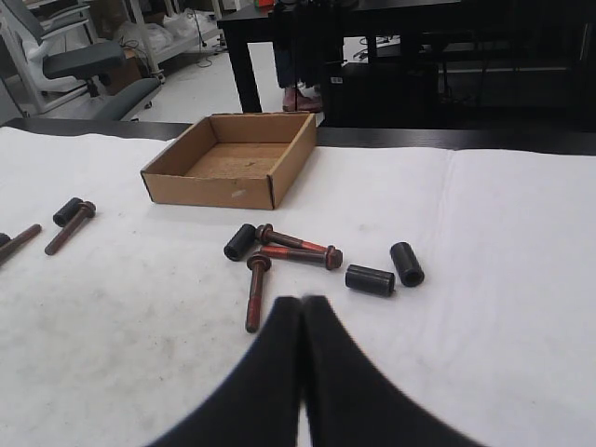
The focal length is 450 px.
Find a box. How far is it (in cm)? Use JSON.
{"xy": [233, 160], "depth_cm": 56.8}
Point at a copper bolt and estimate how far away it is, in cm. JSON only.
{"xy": [331, 258], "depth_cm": 36.4}
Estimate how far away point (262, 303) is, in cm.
35.2
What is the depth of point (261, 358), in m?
0.085
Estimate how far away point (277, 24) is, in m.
1.356
